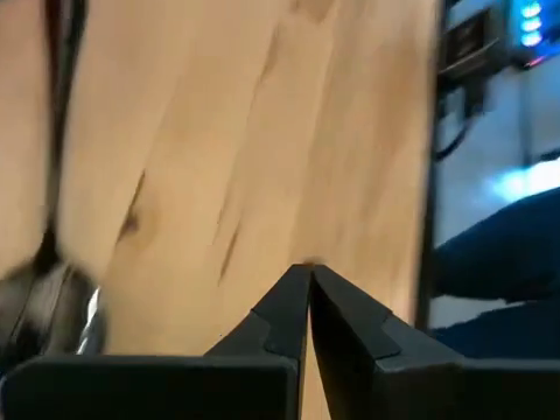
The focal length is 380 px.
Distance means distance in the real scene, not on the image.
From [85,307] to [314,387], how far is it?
12.8 cm

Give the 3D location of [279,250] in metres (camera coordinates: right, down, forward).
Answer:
(-0.001, 0.023, 0.216)

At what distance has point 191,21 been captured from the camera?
0.216 meters

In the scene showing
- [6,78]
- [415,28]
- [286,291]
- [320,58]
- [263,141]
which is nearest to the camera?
[286,291]

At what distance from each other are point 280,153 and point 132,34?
0.104 metres

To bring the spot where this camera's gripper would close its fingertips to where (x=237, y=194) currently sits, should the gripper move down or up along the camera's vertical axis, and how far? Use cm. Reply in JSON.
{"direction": "up", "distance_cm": 2.9}

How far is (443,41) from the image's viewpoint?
32.8 centimetres

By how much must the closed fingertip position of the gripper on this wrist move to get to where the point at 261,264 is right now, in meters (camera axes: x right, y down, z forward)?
(-0.015, 0.010, 0.098)

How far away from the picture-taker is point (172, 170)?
0.630ft

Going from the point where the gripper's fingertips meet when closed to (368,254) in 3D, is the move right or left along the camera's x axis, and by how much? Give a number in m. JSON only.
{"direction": "right", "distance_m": 0.052}

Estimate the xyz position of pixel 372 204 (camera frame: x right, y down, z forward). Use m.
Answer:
(0.063, -0.004, 0.262)

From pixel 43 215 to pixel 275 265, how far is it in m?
0.117

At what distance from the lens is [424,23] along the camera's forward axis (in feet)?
1.120

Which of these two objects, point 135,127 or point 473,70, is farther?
point 473,70

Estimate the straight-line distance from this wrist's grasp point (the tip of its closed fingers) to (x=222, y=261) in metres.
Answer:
0.094

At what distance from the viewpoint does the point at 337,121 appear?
0.261 m

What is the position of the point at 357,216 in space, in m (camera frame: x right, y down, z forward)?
(0.051, 0.004, 0.253)

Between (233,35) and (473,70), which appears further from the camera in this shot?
(473,70)

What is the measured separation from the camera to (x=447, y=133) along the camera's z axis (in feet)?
0.993

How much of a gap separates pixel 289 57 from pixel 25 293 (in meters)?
0.202

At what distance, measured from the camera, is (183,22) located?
21.3 centimetres

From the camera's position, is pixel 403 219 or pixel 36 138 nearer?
pixel 36 138

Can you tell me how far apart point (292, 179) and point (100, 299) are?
0.125m

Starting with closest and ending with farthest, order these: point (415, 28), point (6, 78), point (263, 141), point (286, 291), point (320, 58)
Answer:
point (286, 291), point (6, 78), point (263, 141), point (320, 58), point (415, 28)

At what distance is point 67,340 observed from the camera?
150 millimetres

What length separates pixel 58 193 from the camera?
162 mm

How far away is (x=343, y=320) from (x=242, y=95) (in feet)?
0.596
